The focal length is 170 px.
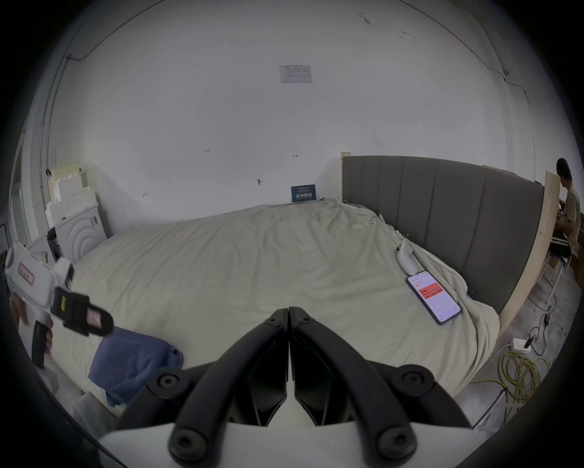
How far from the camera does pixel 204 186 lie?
111.3 cm

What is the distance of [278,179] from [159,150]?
956 mm

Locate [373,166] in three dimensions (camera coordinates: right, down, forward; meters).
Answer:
(0.369, -0.308, 0.691)

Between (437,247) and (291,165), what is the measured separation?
39.79 inches

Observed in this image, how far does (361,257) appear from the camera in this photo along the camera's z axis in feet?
1.607

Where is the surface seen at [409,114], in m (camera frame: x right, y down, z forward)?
(1.016, -1.041, 1.027)

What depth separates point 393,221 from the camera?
1.976 ft

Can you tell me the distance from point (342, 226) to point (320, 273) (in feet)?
1.013

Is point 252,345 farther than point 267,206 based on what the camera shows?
No

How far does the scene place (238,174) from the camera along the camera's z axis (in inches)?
43.99

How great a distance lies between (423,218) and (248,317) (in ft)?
1.826

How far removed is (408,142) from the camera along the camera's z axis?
1.134 meters

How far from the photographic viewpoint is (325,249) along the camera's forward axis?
558 mm

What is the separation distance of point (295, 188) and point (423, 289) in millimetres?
1037

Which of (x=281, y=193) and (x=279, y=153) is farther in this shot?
(x=281, y=193)

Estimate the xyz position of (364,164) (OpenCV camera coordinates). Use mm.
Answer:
(362, -351, 775)

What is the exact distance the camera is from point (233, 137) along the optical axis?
39.84 inches

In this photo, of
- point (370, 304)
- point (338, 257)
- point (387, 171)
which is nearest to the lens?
point (370, 304)

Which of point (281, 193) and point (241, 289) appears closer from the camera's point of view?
point (241, 289)

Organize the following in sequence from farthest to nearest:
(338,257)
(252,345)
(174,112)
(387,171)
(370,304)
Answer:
(174,112), (387,171), (338,257), (370,304), (252,345)

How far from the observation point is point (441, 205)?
35.5cm

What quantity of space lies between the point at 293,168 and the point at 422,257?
3.228ft

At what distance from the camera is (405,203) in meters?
0.514
